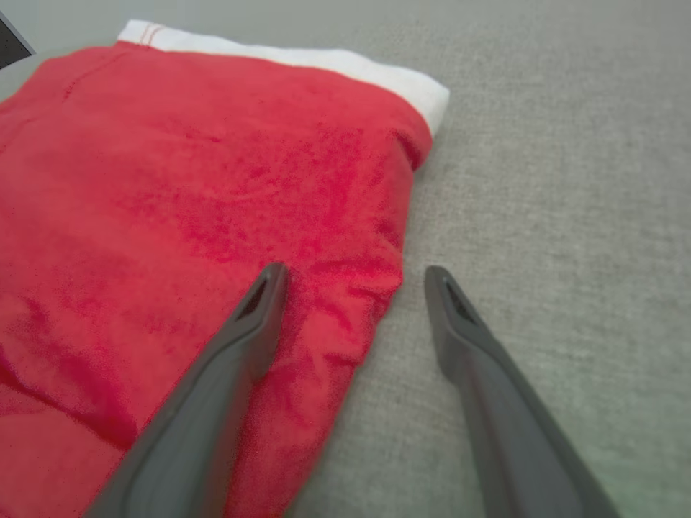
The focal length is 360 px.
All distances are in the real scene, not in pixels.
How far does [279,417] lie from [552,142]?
0.125 m

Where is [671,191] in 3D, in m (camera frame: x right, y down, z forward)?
(0.099, -0.020, 0.100)

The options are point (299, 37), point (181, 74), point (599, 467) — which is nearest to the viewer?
point (599, 467)

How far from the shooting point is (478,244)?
0.343 feet

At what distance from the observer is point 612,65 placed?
14.4cm

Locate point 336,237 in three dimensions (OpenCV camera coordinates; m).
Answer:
(-0.003, -0.006, 0.100)

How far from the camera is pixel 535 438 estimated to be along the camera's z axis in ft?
0.196

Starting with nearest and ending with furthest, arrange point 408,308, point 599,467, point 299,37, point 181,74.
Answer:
point 599,467 < point 408,308 < point 181,74 < point 299,37

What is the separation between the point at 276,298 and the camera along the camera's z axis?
0.295 feet

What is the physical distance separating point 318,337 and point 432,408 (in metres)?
0.033

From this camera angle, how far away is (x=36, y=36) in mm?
804

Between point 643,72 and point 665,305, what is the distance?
113 millimetres

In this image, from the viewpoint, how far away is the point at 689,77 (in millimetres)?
130

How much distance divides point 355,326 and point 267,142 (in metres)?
0.063

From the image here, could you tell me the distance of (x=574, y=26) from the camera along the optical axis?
17.1cm

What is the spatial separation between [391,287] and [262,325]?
0.036 meters

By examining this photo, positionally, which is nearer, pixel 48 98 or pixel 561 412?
pixel 561 412

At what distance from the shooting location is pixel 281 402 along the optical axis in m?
0.084

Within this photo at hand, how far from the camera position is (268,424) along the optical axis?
82 millimetres

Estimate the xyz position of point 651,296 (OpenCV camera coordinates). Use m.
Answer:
(0.078, 0.010, 0.085)

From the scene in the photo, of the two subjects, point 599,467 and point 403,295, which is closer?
point 599,467

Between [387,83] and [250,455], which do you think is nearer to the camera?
[250,455]

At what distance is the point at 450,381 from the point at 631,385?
40mm
